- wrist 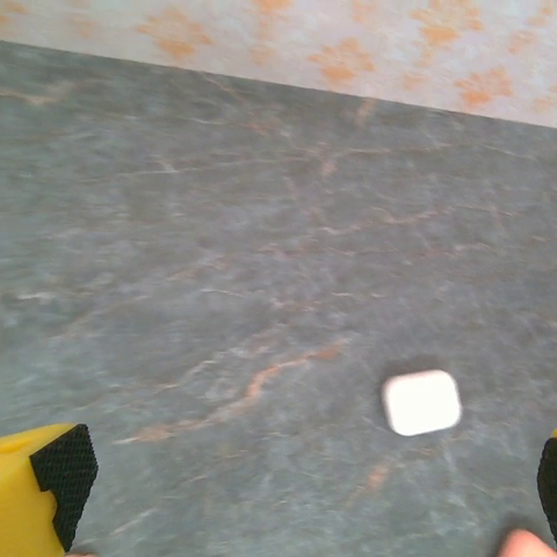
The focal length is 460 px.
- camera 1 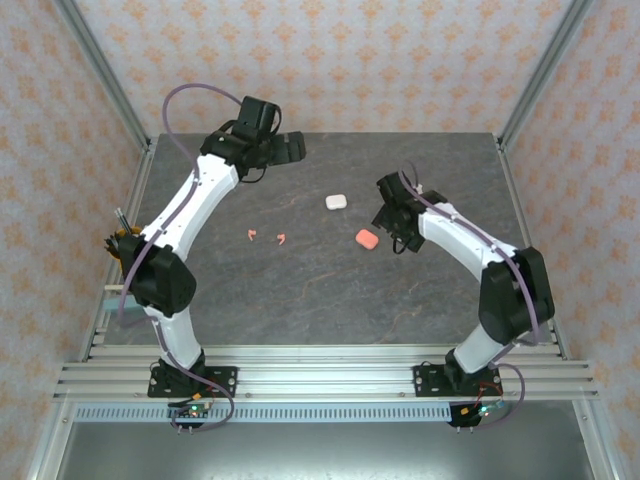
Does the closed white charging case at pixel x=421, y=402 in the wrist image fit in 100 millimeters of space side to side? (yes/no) yes
